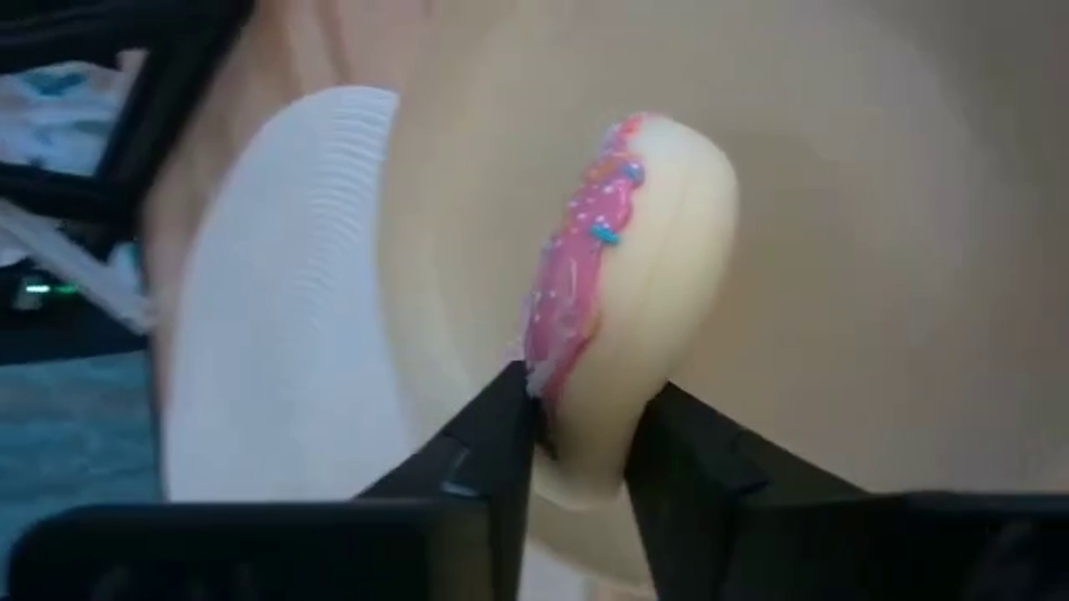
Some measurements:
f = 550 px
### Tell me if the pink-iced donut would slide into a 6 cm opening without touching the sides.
Yes.

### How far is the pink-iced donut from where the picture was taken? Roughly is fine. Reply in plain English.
Its depth is about 8 cm.

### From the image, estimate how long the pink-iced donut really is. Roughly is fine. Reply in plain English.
Looks like 6 cm.

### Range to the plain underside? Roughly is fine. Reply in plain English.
Approximately 9 cm.

